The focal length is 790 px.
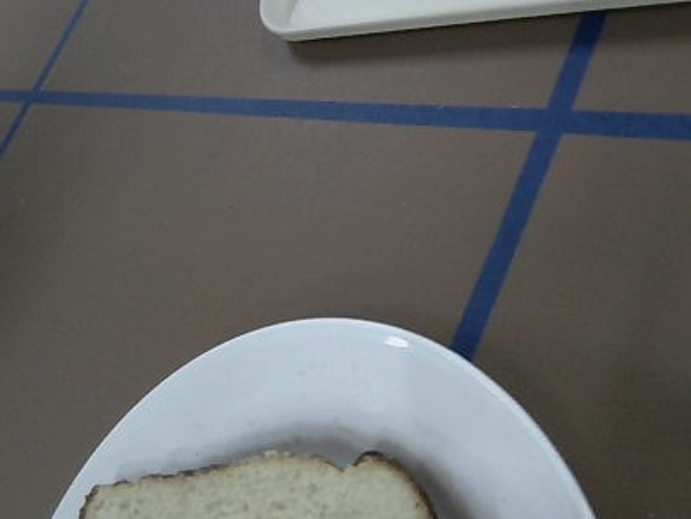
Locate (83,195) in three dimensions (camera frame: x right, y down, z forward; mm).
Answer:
(-155, -38, 462)

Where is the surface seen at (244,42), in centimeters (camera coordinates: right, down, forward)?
(-5.6, -12.1, 43.9)

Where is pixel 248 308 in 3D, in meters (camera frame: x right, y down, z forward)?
(-0.043, 0.022, 0.347)

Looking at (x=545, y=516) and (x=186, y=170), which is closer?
(x=545, y=516)

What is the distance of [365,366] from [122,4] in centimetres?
38.9

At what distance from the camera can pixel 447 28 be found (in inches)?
13.96

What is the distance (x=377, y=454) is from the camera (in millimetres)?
242

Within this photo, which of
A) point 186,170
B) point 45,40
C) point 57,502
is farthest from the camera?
point 45,40

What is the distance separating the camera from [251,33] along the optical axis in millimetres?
439

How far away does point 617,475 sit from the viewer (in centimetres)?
23.3

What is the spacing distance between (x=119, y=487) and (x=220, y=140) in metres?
0.196

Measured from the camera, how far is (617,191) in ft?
0.903

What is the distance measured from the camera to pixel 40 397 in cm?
39.8

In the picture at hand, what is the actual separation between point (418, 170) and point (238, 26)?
0.592ft

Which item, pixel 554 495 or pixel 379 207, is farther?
pixel 379 207

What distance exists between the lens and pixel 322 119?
37.3cm

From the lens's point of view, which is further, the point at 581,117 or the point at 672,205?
the point at 581,117

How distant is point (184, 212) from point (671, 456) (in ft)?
0.843

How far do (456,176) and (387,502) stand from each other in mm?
138

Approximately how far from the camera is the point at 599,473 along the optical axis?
0.236 m

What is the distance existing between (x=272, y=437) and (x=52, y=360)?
181mm

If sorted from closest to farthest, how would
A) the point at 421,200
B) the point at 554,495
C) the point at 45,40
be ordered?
the point at 554,495 < the point at 421,200 < the point at 45,40

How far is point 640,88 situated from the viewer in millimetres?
288
